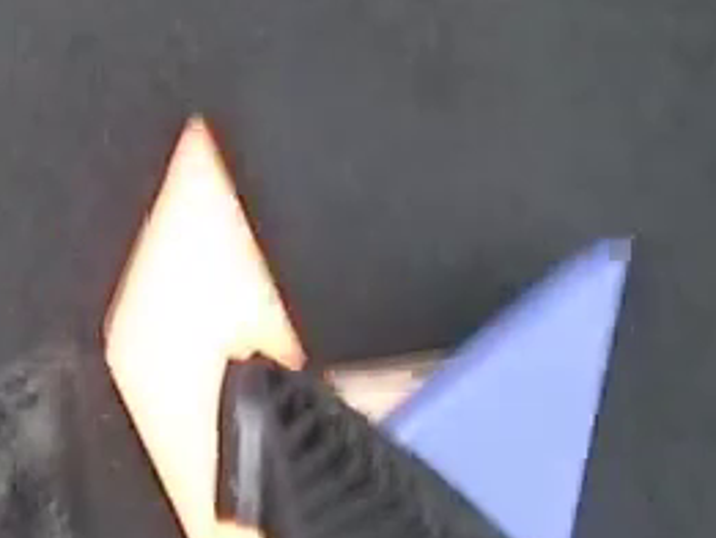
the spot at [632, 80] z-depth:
21.1 cm
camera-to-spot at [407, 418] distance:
18.6 cm
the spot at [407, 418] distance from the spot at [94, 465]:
4.7 cm
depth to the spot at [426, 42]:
19.8 cm
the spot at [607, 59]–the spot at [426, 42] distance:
3.1 cm
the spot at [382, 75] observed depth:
19.6 cm
